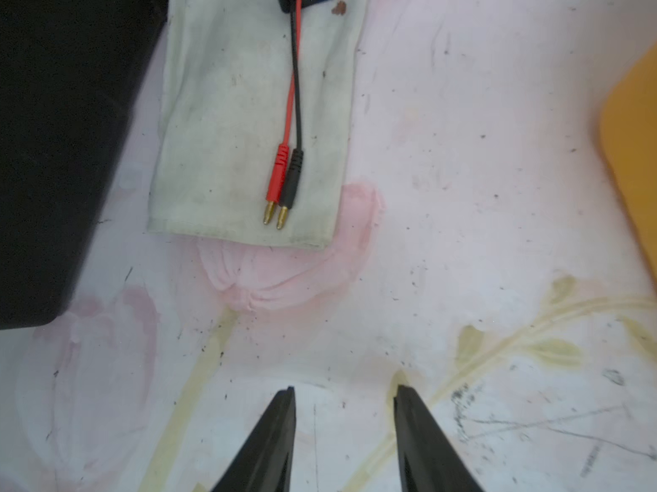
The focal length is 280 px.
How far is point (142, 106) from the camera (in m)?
0.191
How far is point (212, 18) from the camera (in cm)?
17.9
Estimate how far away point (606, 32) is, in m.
0.175
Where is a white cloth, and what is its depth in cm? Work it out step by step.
Position in the image: (229, 53)
Opposite edges: (161, 107), (349, 126)
Size in the image = √((349 - 161)² + (126 - 107)²) = 189 px
Physical size ≈ 11.4 cm
Depth = focal length × physical size / size in the image = 280 × 11.4 / 189 = 16.9 cm
